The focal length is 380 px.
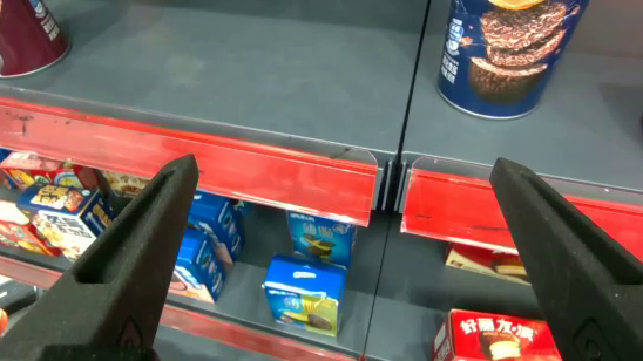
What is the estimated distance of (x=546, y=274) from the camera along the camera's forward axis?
0.093 meters

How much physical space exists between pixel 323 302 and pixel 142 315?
1.282ft

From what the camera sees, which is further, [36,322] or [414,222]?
[414,222]

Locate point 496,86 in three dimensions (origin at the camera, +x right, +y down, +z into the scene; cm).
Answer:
(10.1, -5.4, 21.9)

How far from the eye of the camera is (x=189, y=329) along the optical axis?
55.3 cm

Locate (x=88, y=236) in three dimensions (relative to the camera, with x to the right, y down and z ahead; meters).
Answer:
(-0.323, 0.077, 0.527)

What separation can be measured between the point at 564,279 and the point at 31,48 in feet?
1.180

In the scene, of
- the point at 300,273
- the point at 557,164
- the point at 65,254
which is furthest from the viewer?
the point at 65,254

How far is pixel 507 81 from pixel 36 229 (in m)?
0.643

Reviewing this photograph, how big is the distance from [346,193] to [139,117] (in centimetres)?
15.4

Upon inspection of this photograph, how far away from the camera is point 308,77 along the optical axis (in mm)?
274

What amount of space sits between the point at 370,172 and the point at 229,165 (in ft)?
0.300

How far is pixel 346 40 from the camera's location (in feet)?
0.988

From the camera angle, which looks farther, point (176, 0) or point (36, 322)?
point (176, 0)

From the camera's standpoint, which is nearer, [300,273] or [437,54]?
[437,54]

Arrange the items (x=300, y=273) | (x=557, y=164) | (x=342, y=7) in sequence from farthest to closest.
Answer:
1. (x=300, y=273)
2. (x=342, y=7)
3. (x=557, y=164)

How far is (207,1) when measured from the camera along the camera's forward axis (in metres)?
0.350

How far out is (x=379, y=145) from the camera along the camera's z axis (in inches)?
8.97

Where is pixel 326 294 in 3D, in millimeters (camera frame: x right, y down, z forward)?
(6, 132, 442)

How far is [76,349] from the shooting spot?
0.199ft

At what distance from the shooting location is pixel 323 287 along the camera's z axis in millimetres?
447

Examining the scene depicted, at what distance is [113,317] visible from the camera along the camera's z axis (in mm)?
69

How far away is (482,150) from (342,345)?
389 mm
